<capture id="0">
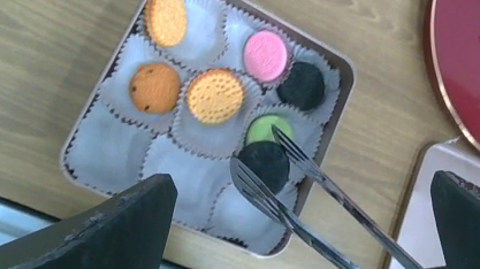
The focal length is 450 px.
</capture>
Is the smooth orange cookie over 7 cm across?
No

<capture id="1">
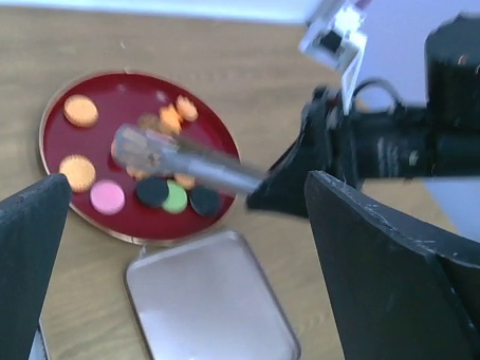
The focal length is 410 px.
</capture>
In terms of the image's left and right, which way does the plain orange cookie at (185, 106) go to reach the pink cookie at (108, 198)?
Left

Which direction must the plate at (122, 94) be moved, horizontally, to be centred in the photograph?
Right

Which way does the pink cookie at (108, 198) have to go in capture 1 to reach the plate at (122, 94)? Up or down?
Up

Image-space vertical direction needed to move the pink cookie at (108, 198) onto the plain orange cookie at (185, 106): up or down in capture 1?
Up

